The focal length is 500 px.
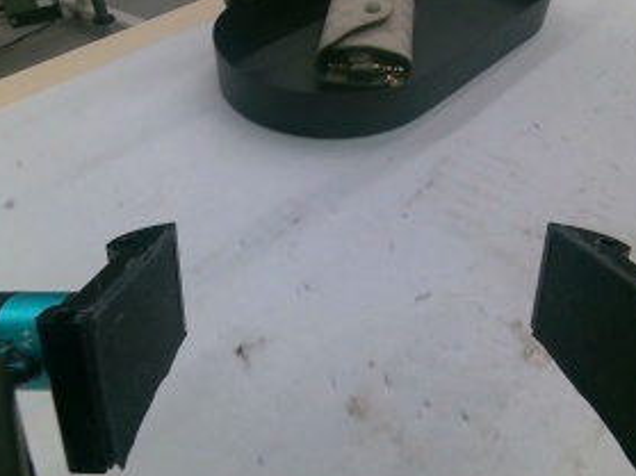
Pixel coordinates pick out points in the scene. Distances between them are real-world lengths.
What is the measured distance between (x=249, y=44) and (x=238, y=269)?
200 millimetres

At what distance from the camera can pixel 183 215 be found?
24.9 cm

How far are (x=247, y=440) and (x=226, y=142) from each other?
0.18 metres

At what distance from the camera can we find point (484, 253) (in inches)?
9.11

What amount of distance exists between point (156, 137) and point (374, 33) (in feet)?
0.50

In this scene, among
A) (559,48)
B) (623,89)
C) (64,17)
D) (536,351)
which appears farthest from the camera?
(64,17)

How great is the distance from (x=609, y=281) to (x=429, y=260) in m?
0.15

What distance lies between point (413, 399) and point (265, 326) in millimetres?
65

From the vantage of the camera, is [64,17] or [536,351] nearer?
[536,351]

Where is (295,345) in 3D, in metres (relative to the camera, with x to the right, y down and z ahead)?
(-0.009, 0.043, 0.199)

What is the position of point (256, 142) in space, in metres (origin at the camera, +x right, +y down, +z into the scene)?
(-0.036, -0.056, 0.290)

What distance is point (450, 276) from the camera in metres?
0.22

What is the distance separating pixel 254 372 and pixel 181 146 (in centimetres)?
15.2

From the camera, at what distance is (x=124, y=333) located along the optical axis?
0.252ft

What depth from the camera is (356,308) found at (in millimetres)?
211

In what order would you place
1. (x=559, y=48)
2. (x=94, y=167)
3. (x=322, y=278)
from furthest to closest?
1. (x=559, y=48)
2. (x=94, y=167)
3. (x=322, y=278)

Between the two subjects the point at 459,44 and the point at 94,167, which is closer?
the point at 94,167

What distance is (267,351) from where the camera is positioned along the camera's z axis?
0.20 m

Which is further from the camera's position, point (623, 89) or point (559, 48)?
point (559, 48)

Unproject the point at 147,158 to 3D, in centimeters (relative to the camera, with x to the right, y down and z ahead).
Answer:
(-9.7, -4.5, 28.0)

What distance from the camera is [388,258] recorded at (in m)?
0.23

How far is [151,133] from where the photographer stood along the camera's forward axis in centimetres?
29.5

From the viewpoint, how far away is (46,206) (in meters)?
0.25
